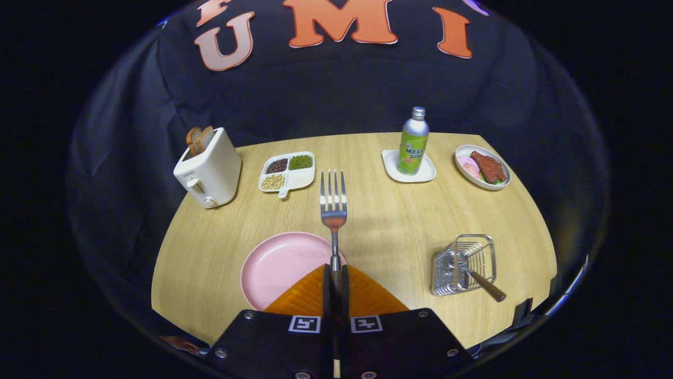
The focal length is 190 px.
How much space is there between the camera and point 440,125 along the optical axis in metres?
0.641

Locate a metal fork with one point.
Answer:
(333, 204)

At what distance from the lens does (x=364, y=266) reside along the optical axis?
30.8 centimetres

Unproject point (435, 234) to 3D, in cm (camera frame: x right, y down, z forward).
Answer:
(19.9, 10.3, 33.0)

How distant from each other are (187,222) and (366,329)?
58.1cm

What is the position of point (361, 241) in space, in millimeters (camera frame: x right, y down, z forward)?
(48, 116, 346)

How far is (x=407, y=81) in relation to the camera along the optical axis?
505 mm

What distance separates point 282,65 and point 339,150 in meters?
0.404

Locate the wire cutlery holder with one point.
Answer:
[463, 263]

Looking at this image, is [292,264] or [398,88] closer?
[292,264]

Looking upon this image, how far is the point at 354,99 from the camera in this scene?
1.930 ft

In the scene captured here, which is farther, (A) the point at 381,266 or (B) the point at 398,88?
(B) the point at 398,88

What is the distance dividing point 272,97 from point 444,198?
67.9 centimetres

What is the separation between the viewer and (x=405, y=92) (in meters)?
0.543

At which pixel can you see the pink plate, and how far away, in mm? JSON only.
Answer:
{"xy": [278, 266], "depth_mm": 315}

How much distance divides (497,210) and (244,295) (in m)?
0.585

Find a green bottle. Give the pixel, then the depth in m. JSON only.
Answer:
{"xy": [413, 144], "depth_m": 0.374}

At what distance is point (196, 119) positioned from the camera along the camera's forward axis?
0.663m

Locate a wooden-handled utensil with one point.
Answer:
(486, 285)

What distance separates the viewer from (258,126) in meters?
0.717

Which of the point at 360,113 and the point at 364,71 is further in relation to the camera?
the point at 360,113

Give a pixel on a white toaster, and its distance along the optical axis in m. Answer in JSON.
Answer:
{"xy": [209, 172], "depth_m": 0.365}

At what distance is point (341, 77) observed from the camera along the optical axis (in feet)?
1.708
